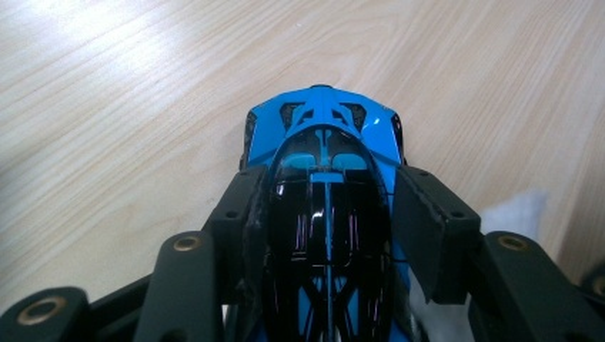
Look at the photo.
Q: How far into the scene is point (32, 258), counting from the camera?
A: Roughly 12.7 cm.
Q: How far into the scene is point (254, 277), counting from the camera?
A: Roughly 7.7 cm.
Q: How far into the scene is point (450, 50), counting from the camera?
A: Roughly 18.9 cm.
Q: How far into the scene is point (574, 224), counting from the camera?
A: Roughly 13.6 cm.
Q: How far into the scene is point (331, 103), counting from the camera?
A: Roughly 13.1 cm.
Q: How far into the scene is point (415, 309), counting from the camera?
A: Roughly 8.3 cm.
